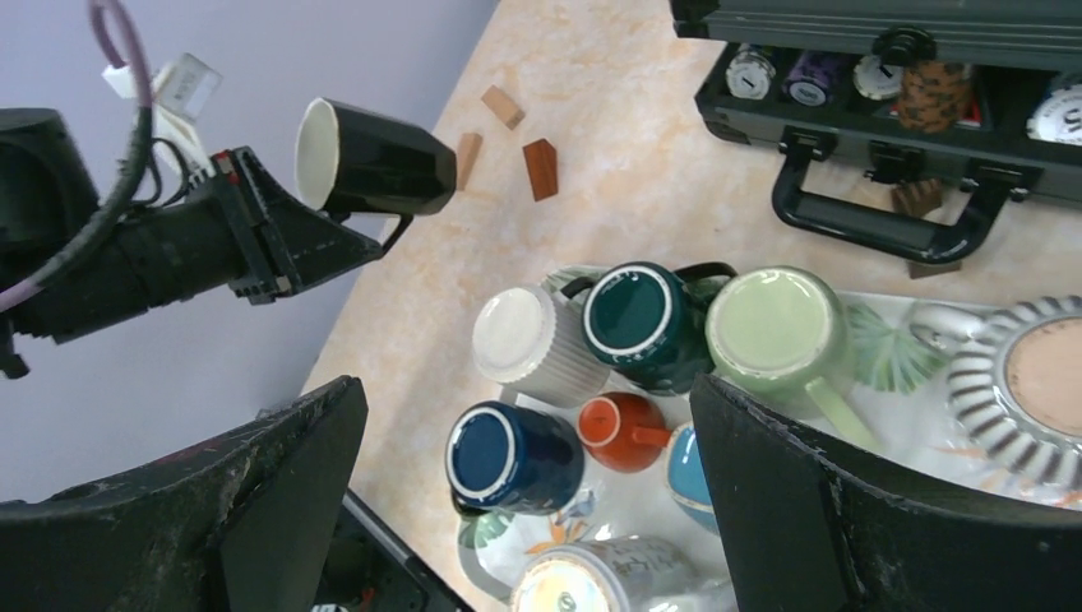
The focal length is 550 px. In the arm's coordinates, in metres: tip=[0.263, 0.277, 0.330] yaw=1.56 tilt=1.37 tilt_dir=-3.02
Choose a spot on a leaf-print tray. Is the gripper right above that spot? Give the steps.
Leaf-print tray: at (622, 504)
Where the gripper would land: (769, 506)
Gap right in the picture ~ -0.112 m
Gap up in the picture ~ 0.010 m
Picture right, in the arm's axes = (cos(yaw), sin(yaw)) = (cos(1.56), sin(1.56)) = (0.011, 1.000)
Picture up, in the arm's axes = (-sin(yaw), cos(yaw)) = (-1.000, 0.011)
Move = gap right * picture right + gap up * picture up = -0.112 * (0.011, 1.000) + 0.010 * (-1.000, 0.011) = (-0.011, -0.112) m
Target = tip + move = (0.263, 0.277) + (-0.011, -0.112) = (0.252, 0.165) m
Length of the move = sqrt((-0.011)**2 + (-0.112)**2) = 0.113 m
Lined up (within 0.02 m)? 0.113 >= 0.02, so no
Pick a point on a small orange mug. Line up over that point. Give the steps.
Small orange mug: at (622, 421)
Where the gripper would land: (769, 506)
Gap right in the picture ~ -0.083 m
Gap up in the picture ~ 0.060 m
Picture right, in the arm's axes = (cos(yaw), sin(yaw)) = (cos(1.56), sin(1.56)) = (0.011, 1.000)
Picture up, in the arm's axes = (-sin(yaw), cos(yaw)) = (-1.000, 0.011)
Move = gap right * picture right + gap up * picture up = -0.083 * (0.011, 1.000) + 0.060 * (-1.000, 0.011) = (-0.061, -0.082) m
Target = tip + move = (0.263, 0.277) + (-0.061, -0.082) = (0.202, 0.195) m
Length of the move = sqrt((-0.061)**2 + (-0.082)**2) = 0.102 m
Lined up before the move (within 0.02 m)? 0.102 >= 0.02, so no
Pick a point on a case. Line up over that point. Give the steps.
Case: at (1020, 38)
Where the gripper would land: (769, 506)
Gap right in the picture ~ 0.185 m
Gap up in the picture ~ 0.195 m
Picture right, in the arm's axes = (cos(yaw), sin(yaw)) = (cos(1.56), sin(1.56)) = (0.011, 1.000)
Picture up, in the arm's axes = (-sin(yaw), cos(yaw)) = (-1.000, 0.011)
Move = gap right * picture right + gap up * picture up = 0.185 * (0.011, 1.000) + 0.195 * (-1.000, 0.011) = (-0.193, 0.187) m
Target = tip + move = (0.263, 0.277) + (-0.193, 0.187) = (0.070, 0.464) m
Length of the move = sqrt((-0.193)**2 + 0.187**2) = 0.269 m
Lined up before the move (within 0.02 m)? 0.269 >= 0.02, so no
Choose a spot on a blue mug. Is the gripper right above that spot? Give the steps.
Blue mug: at (516, 459)
Where the gripper would land: (769, 506)
Gap right in the picture ~ -0.158 m
Gap up in the picture ~ 0.035 m
Picture right, in the arm's axes = (cos(yaw), sin(yaw)) = (cos(1.56), sin(1.56)) = (0.011, 1.000)
Picture up, in the arm's axes = (-sin(yaw), cos(yaw)) = (-1.000, 0.011)
Move = gap right * picture right + gap up * picture up = -0.158 * (0.011, 1.000) + 0.035 * (-1.000, 0.011) = (-0.037, -0.158) m
Target = tip + move = (0.263, 0.277) + (-0.037, -0.158) = (0.226, 0.119) m
Length of the move = sqrt((-0.037)**2 + (-0.158)**2) = 0.162 m
Lined up (within 0.02 m)? 0.162 >= 0.02, so no
